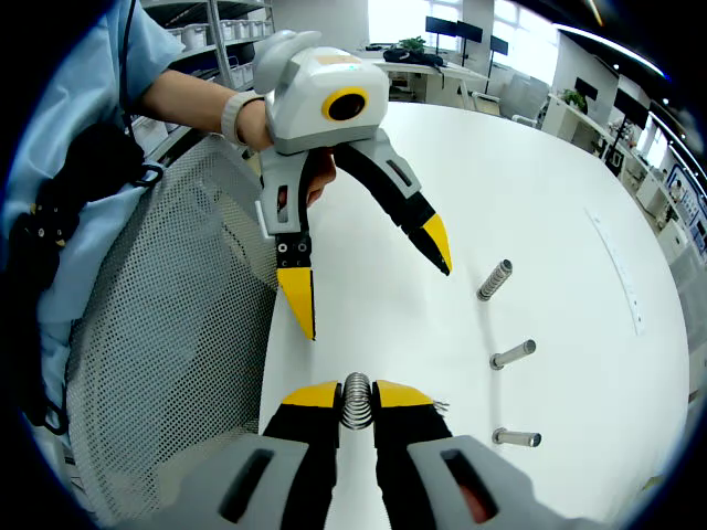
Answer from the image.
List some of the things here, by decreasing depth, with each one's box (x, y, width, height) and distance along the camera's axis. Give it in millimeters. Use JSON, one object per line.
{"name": "metal peg", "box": [489, 339, 47, 31], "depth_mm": 183}
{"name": "metal peg", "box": [492, 427, 50, 20], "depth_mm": 143}

